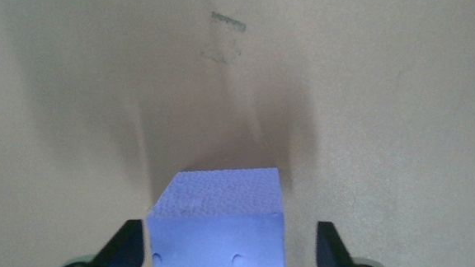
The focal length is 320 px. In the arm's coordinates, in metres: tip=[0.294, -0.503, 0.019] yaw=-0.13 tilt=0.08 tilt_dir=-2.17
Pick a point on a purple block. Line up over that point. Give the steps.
Purple block: pixel (218, 248)
Going straight down, the gripper lands at: (229, 244)
Offset right in the picture ≈ -0.001 m
Offset up in the picture ≈ 0.017 m
Picture right, in the arm's axes = (cos(yaw), sin(yaw)) = (cos(-0.13), sin(-0.13)) = (0.992, -0.130)
Picture up, in the arm's axes = (-sin(yaw), cos(yaw)) = (0.130, 0.992)
Move = offset right × picture right + offset up × picture up = -0.001 × (0.992, -0.130) + 0.017 × (0.130, 0.992) = (0.001, 0.017) m
Goal = tip + move = (0.294, -0.503) + (0.001, 0.017) = (0.295, -0.486) m
Distance to move = √(0.001² + 0.017²) = 0.017 m
Lined up already (within 0.02 m)? 0.017 < 0.02, so yes
